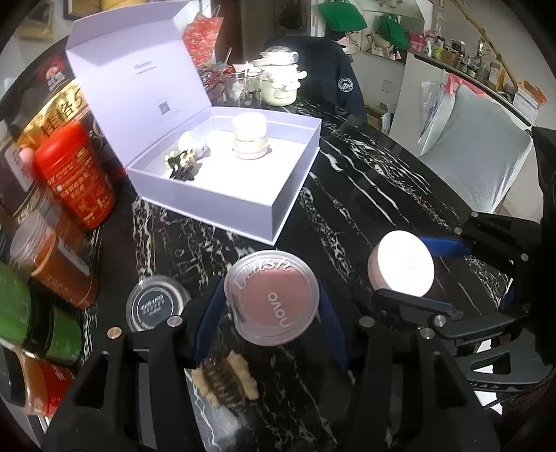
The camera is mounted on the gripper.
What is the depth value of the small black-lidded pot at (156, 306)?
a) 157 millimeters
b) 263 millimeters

a

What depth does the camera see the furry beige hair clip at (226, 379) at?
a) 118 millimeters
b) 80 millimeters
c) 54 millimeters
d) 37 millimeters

a

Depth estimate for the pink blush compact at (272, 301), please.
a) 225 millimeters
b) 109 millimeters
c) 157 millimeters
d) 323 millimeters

b

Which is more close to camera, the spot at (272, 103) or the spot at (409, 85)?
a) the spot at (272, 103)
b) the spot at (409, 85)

a

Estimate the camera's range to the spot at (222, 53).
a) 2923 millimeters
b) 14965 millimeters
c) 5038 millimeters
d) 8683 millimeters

a

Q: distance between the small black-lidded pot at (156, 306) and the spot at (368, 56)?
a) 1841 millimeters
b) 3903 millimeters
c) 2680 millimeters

c

